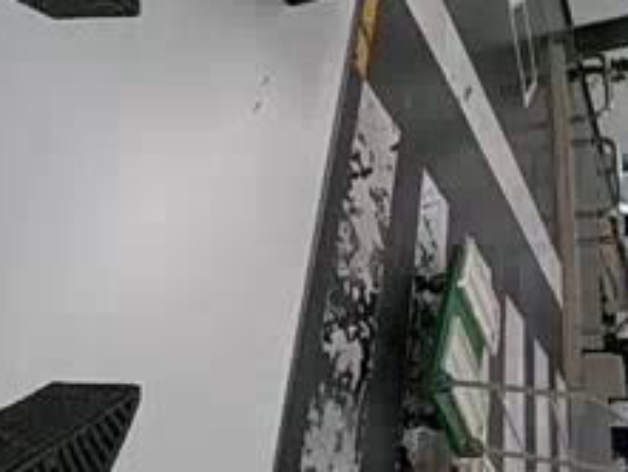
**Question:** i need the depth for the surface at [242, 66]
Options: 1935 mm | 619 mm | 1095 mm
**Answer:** 619 mm

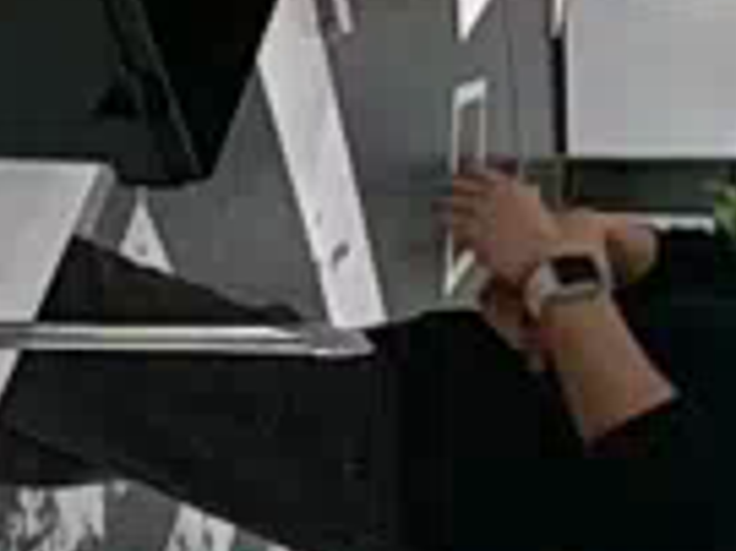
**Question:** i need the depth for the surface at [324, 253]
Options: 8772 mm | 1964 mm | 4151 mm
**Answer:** 4151 mm

